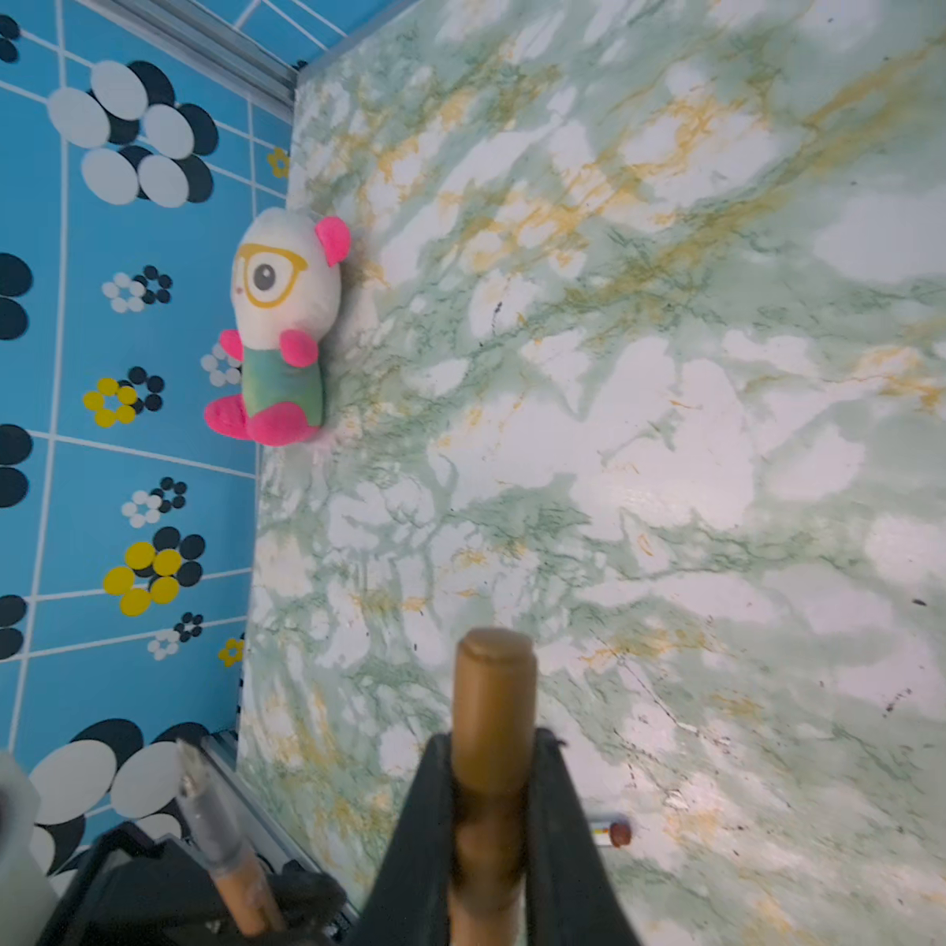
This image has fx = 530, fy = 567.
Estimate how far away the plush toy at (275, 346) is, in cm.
42.0
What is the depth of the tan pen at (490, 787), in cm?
7.4
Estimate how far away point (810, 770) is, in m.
0.227
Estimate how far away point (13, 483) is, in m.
0.479
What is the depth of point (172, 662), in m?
0.597
